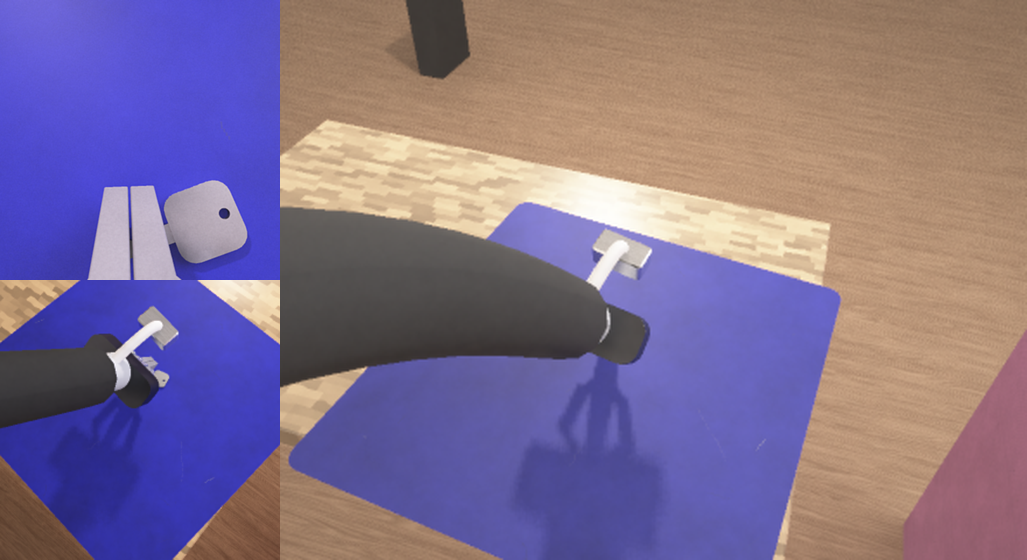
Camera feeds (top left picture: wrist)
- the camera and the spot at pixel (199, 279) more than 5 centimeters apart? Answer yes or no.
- Yes.
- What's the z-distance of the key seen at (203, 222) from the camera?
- 9.7 centimeters.
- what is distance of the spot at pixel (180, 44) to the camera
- 11.4 centimeters.
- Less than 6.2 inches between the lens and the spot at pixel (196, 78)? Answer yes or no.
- Yes.
